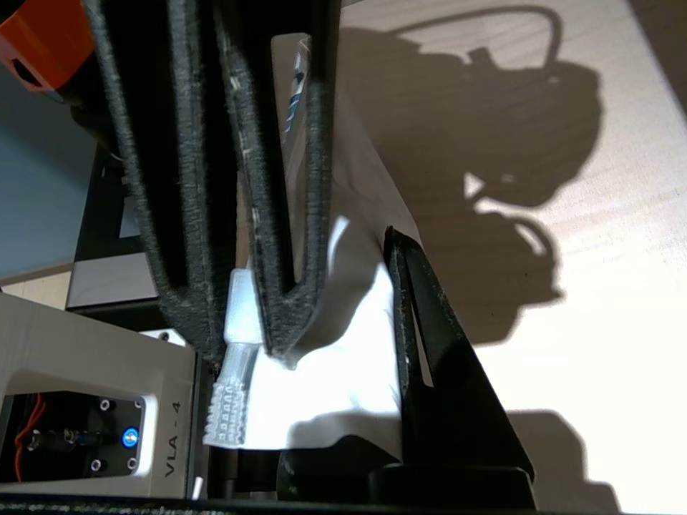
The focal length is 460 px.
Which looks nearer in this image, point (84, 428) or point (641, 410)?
point (641, 410)

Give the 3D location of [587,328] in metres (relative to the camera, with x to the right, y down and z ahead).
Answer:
(0.113, 0.033, 0.214)

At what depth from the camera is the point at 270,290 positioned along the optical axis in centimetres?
7.0

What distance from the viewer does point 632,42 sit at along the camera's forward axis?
262 millimetres

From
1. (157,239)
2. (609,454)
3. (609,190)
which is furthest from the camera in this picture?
(609,190)

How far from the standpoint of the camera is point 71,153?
0.967 meters

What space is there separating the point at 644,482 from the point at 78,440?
1.432 ft

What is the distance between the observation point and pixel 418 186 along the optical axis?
0.269m

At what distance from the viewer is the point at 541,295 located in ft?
0.741

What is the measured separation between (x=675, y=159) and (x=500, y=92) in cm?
9.8

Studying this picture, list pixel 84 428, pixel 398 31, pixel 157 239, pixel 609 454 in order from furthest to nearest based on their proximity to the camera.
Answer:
pixel 84 428 → pixel 398 31 → pixel 609 454 → pixel 157 239

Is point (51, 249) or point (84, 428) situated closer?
point (84, 428)

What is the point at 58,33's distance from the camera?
368 mm

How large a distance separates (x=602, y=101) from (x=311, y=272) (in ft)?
0.819

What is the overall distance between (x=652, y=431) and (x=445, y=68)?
22.7 cm

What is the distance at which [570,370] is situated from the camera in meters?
0.209

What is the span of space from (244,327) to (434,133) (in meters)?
0.229

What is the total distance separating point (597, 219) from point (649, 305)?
47 mm

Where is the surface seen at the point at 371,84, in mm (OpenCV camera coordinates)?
(19, -115, 307)

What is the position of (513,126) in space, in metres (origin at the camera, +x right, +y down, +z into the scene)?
(0.097, -0.075, 0.264)

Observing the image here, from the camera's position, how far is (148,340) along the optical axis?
0.385 meters

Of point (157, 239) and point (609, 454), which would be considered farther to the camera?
point (609, 454)

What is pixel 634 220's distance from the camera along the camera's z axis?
0.226 metres
